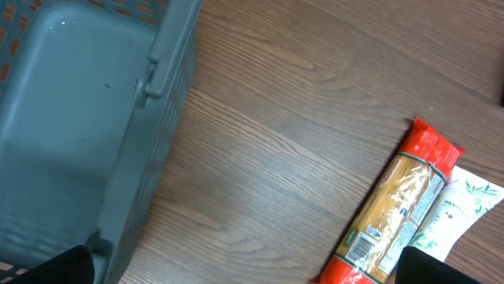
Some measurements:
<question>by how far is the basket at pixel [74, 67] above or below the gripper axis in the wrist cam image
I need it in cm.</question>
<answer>1.2 cm up.</answer>
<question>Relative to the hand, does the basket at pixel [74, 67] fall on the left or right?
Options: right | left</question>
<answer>left</answer>
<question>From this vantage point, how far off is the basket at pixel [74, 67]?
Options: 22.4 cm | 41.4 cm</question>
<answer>41.4 cm</answer>
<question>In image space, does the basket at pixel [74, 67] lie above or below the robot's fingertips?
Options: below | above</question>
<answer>above</answer>
